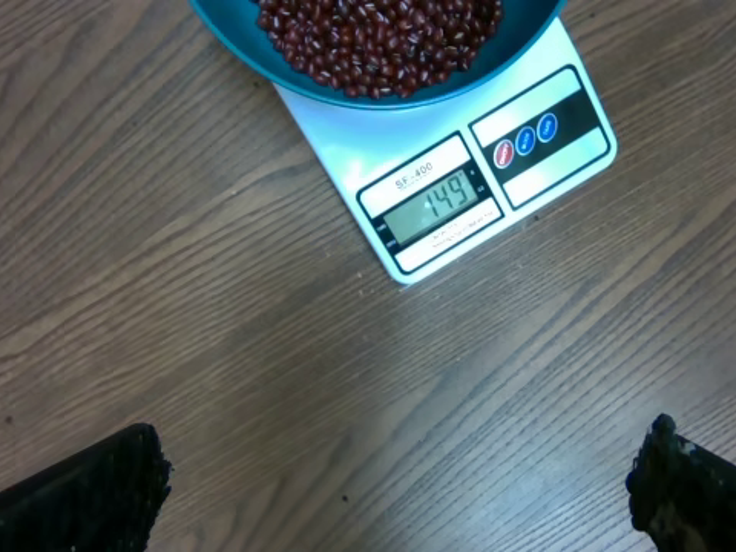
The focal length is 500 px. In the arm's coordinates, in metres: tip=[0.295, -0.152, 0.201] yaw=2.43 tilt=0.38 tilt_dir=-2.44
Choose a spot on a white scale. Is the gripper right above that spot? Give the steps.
White scale: pixel (443, 169)
Spot straight below the gripper: (386, 305)
Error right in the picture ≈ 0.031 m
Error up in the picture ≈ 0.080 m
Picture right, in the arm's axes = (cos(yaw), sin(yaw)) = (cos(2.43), sin(2.43)) = (-0.757, 0.653)
Picture up, in the arm's axes = (-sin(yaw), cos(yaw)) = (-0.653, -0.757)
Move = error right · picture right + error up · picture up = 0.031 · (-0.757, 0.653) + 0.080 · (-0.653, -0.757) = (-0.076, -0.040) m
Goal = tip + move = (0.295, -0.152) + (-0.076, -0.040) = (0.219, -0.192) m
Length of the move = √((-0.076)² + (-0.040)²) = 0.086 m
Lined up (within 0.02 m)? 0.086 ≥ 0.02, so no
